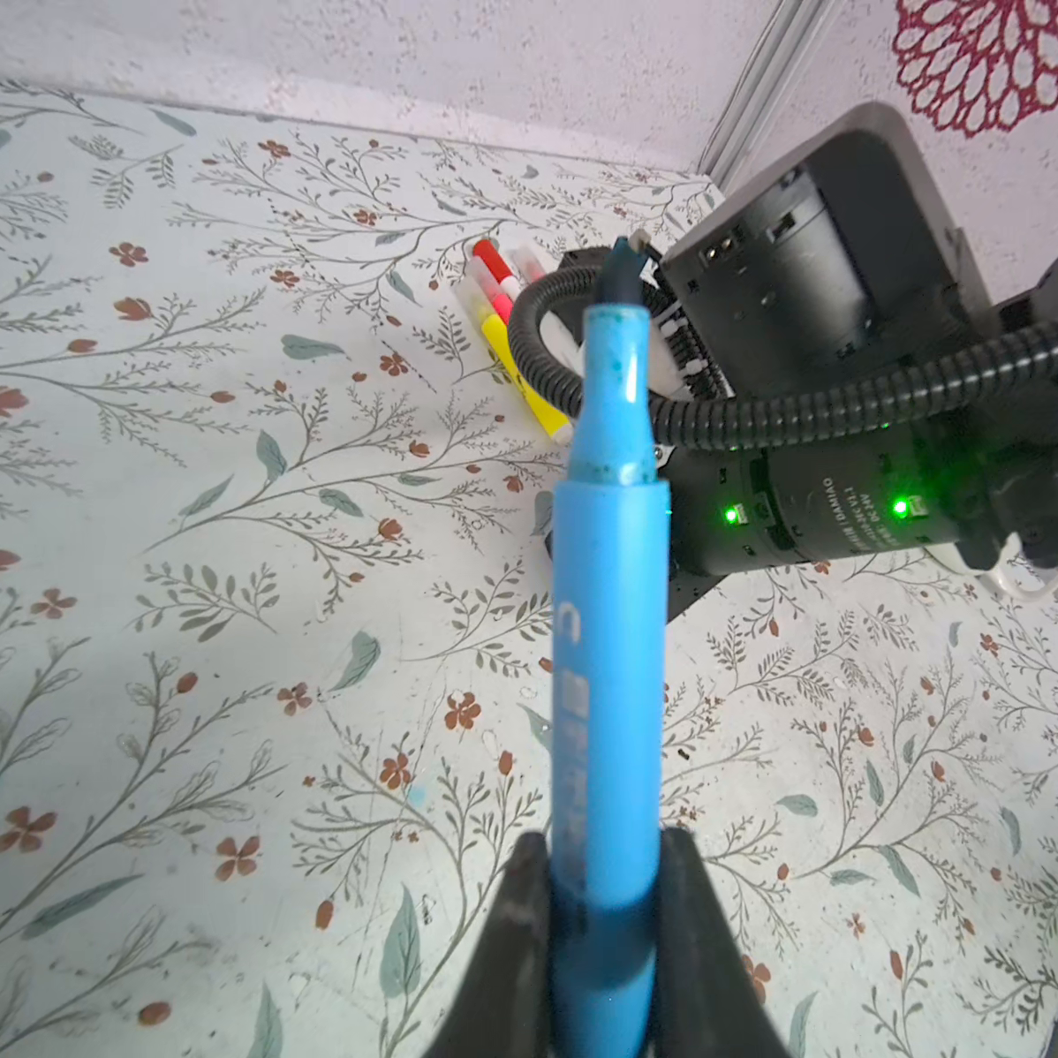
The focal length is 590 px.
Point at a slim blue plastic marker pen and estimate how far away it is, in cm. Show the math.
Position in the image: (608, 498)
Opposite edges: (553, 648), (663, 650)
Size in the image = sqrt((663 - 553)**2 + (650 - 648)**2) = 110 px
Real size ~ 1.3 cm
Depth = focal length * real size / size in the image = 590 * 1.3 / 110 = 7.0 cm
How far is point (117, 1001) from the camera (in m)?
0.181
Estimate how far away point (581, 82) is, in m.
0.594
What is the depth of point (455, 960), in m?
0.222
